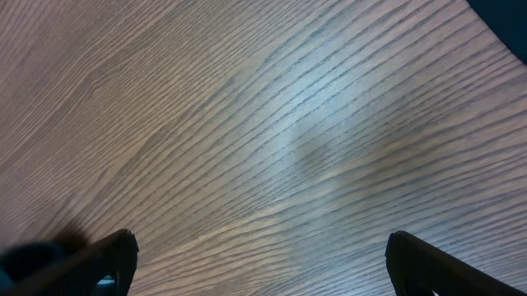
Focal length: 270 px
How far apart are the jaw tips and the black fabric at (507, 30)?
~22.1 centimetres

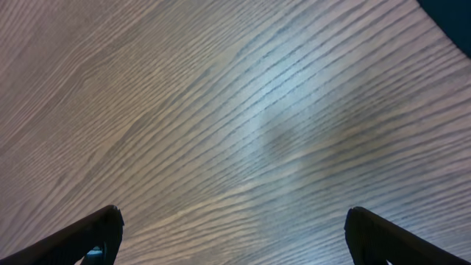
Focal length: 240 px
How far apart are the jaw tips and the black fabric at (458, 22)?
~22.3 centimetres

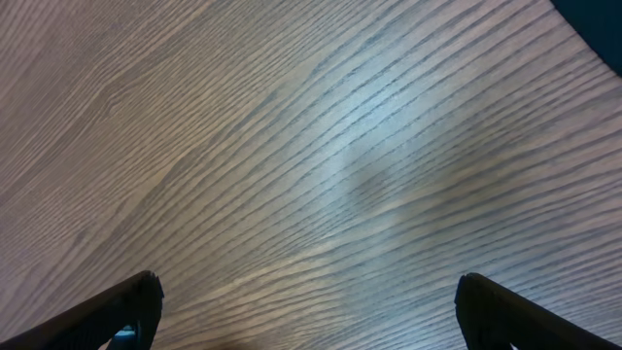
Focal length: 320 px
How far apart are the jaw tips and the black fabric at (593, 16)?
~22.4 centimetres

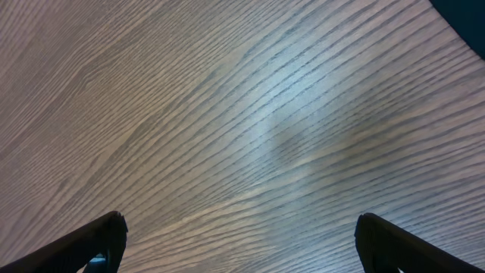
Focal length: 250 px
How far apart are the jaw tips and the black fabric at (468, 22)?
~22.2 centimetres

